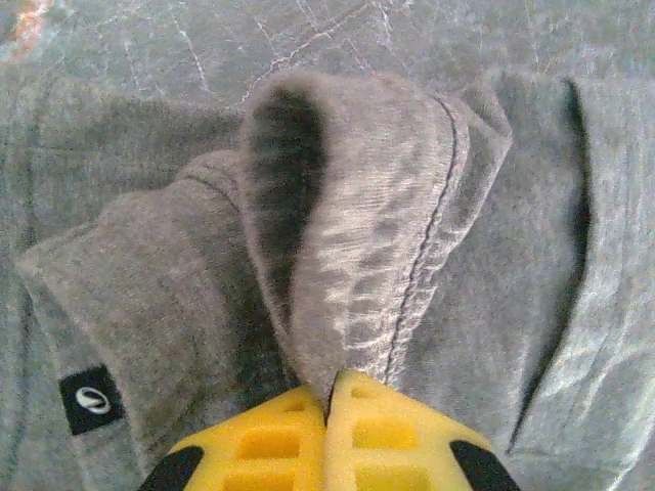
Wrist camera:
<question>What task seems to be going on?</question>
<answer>The gripper seems to be grasping a grey garment, perhaps to fold or move it.</answer>
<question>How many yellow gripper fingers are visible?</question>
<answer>There are two yellow gripper fingers.</answer>
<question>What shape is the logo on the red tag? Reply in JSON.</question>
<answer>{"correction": "the tag is black, not red", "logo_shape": "oval"}</answer>
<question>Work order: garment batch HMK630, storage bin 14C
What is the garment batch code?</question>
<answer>HMK630</answer>
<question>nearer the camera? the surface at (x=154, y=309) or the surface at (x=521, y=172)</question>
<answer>The surface at (x=154, y=309)</answer>
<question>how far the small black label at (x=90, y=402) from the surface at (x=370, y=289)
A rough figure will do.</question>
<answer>About 76 mm</answer>
